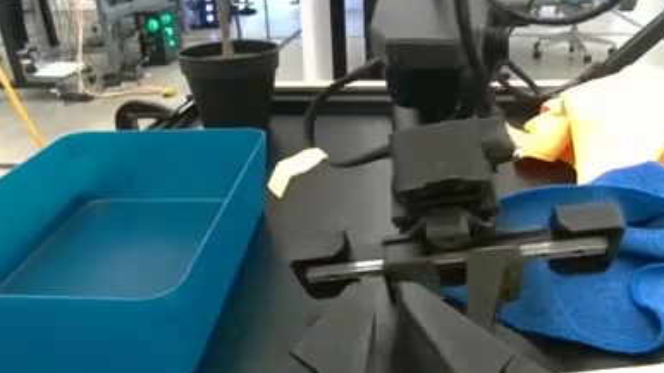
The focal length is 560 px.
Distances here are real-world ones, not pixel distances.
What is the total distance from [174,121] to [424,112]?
46.2cm

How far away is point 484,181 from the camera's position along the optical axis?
271mm

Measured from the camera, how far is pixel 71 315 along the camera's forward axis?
0.280m

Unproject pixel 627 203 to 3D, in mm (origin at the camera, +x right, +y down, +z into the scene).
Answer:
(204, 12, 383)

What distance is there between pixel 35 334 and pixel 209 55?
19.09 inches

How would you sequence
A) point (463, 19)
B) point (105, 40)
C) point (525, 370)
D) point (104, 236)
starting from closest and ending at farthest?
point (525, 370) → point (463, 19) → point (104, 236) → point (105, 40)

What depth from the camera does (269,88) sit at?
688 mm

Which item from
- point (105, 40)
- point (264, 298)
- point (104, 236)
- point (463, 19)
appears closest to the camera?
point (463, 19)

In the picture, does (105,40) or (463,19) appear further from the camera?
(105,40)

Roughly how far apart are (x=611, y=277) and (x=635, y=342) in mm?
55

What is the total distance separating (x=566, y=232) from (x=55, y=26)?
18.357 ft

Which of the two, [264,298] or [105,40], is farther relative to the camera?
[105,40]

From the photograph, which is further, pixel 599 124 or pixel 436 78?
pixel 599 124

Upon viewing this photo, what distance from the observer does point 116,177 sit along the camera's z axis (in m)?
0.523

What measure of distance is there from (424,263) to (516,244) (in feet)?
0.171

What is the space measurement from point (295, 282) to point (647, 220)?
251 mm

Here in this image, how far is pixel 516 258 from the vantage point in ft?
0.963

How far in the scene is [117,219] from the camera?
1.646ft

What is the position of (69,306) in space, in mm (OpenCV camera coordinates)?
(-131, 60, 275)

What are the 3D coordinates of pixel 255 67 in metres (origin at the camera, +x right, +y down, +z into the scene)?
(-0.089, -0.137, 0.653)

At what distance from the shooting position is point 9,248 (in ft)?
1.394

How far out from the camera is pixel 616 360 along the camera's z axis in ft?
1.030

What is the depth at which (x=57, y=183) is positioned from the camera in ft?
1.596
